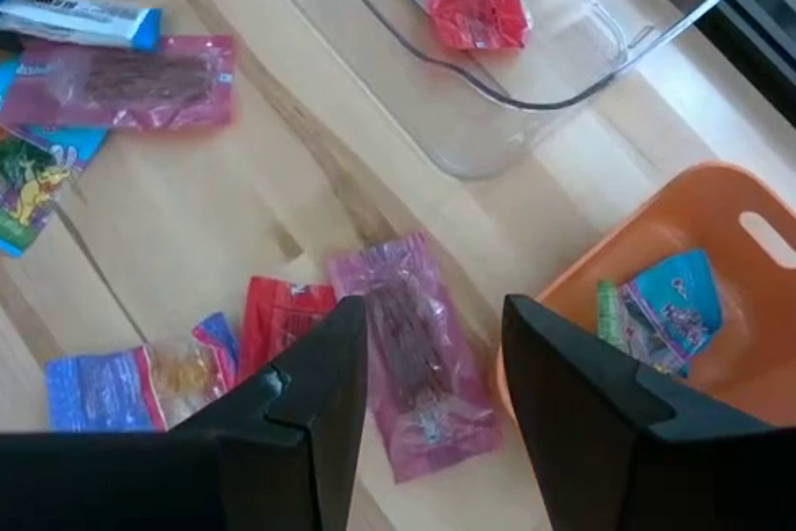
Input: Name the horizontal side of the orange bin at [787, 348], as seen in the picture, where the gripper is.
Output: left
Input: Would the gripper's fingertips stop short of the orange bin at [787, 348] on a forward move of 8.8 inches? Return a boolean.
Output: False
